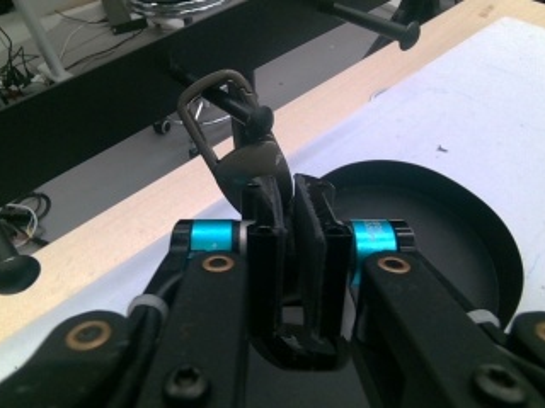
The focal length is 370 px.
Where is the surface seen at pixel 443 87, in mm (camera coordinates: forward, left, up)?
(409, -184, 126)

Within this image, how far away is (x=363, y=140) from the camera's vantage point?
35.9 cm

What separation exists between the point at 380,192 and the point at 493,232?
8.4cm

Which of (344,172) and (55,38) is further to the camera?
(55,38)

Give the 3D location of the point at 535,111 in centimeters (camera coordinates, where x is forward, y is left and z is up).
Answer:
(38.3, -26.3, 9.3)

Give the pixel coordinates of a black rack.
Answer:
(87,94)

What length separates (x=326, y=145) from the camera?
35.5 cm

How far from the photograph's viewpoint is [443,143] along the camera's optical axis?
1.167 feet

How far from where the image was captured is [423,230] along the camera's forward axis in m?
0.294

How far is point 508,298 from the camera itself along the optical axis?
9.64 inches

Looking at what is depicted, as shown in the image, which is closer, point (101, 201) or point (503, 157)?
point (503, 157)

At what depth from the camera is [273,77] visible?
5.297 feet

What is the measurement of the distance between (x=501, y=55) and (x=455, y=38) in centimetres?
6.6

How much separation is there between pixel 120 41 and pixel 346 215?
1.702 meters

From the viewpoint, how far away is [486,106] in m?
0.389

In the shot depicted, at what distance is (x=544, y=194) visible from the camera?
31.7cm

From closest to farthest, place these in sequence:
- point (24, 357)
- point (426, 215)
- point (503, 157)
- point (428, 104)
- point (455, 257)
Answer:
point (24, 357)
point (455, 257)
point (426, 215)
point (503, 157)
point (428, 104)

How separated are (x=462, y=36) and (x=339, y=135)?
0.266 meters

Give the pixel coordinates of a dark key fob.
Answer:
[252, 167]
